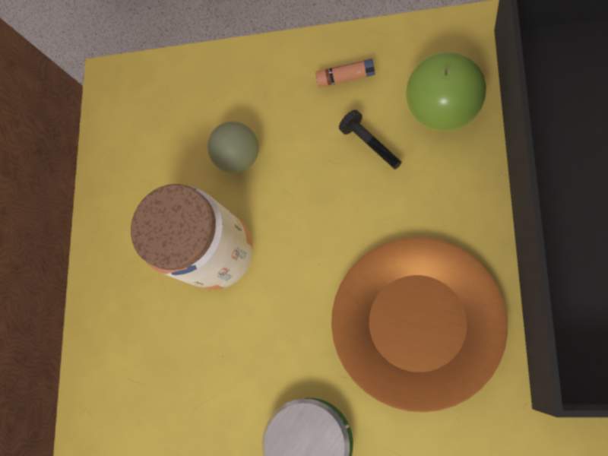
<question>Does the bolt at (364, 134) appear closer to the camera than the spot at pixel (162, 211) in this picture?
[A] Yes [B] No</question>
<answer>[B] No</answer>
<question>What's farther from the viewpoint: the ball at (232, 147) or the jar at (191, 237)?
[A] the ball [B] the jar</question>
<answer>[A] the ball</answer>
<question>Am I right that the spot at pixel (441, 47) is closer to the camera than the spot at pixel (191, 214), or not?
[A] No [B] Yes</question>
<answer>[A] No</answer>
<question>depth of the plate at (419, 324)
[A] 1.084 m [B] 0.589 m</question>
<answer>[B] 0.589 m</answer>
<question>Depth to the spot at pixel (370, 322), please.
[A] 0.308 m [B] 0.600 m</question>
<answer>[B] 0.600 m</answer>
